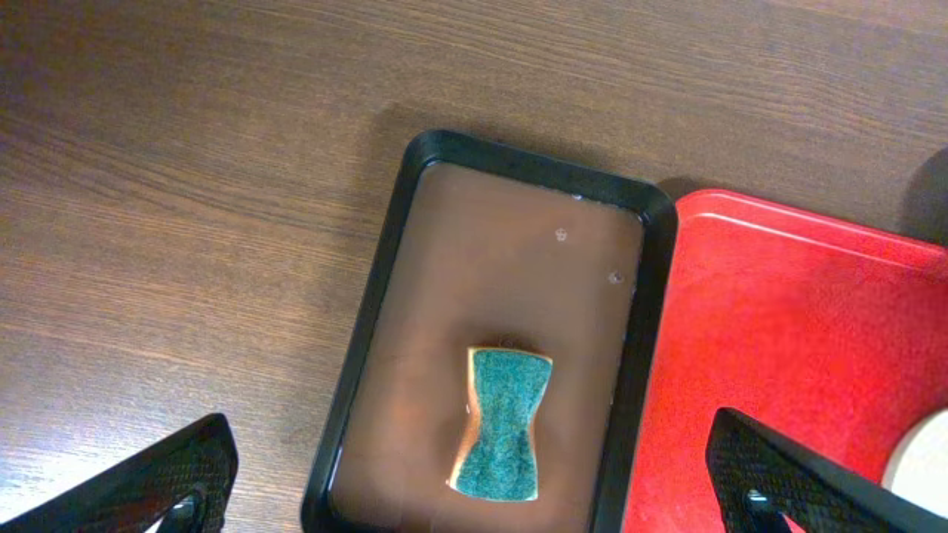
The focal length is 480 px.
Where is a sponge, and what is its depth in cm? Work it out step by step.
Location: (504, 422)
Edge pixels: (491, 501), (509, 349)
Span in pixels = √((509 - 491)² + (501 - 349)²) = 153 px
Actual span ≈ 9.0 cm
Distance from the camera = focal length · actual span / span in pixels = 480 · 9.0 / 153 = 28.2 cm
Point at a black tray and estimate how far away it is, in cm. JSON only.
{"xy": [372, 296], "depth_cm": 31.4}
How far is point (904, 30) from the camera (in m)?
0.405
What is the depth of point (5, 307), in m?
0.321
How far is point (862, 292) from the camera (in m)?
0.358
